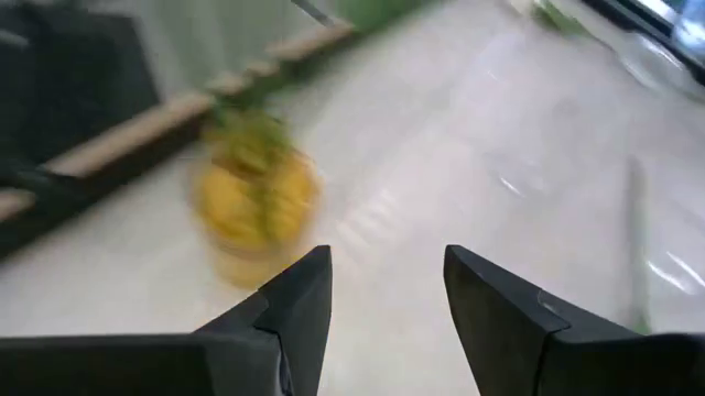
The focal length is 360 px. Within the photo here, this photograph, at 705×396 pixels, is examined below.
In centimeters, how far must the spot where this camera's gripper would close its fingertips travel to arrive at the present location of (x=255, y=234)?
10.9

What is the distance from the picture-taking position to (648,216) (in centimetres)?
37.6

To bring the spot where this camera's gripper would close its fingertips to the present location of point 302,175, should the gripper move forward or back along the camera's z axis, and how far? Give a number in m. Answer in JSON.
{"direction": "forward", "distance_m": 0.089}

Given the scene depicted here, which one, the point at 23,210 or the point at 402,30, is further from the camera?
the point at 402,30

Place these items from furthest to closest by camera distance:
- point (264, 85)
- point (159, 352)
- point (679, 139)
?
point (679, 139)
point (264, 85)
point (159, 352)

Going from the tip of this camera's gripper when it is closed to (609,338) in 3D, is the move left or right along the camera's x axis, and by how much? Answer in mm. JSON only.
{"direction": "right", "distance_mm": 30}

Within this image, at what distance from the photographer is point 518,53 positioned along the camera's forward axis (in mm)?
455

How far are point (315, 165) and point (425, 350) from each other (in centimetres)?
16.1

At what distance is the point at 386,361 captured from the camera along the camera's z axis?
0.762 feet

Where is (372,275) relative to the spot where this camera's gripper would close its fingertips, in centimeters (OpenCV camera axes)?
(0.2, 3.5, 14.9)

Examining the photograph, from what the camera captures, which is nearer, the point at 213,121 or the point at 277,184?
the point at 277,184

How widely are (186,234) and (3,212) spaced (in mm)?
102

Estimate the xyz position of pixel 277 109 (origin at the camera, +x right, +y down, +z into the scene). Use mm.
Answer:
(-68, -79, 308)

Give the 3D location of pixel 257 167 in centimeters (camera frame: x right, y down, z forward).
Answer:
(-5.0, -1.7, 18.1)

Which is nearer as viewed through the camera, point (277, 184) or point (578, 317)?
point (578, 317)

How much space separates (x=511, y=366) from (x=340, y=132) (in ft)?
0.875

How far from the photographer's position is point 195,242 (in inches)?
9.22

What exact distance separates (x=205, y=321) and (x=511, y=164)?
30.6 cm

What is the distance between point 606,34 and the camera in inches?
21.34

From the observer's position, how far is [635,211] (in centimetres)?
37.3

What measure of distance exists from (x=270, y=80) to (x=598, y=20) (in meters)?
0.548

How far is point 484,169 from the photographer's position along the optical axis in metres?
0.343

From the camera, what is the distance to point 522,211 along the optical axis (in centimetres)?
32.9

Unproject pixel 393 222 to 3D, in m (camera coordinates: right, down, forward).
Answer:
(0.030, 0.017, 0.285)

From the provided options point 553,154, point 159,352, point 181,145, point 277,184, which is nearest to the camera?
point 159,352

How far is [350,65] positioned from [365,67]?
0.015 meters

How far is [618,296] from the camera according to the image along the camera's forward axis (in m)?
0.313
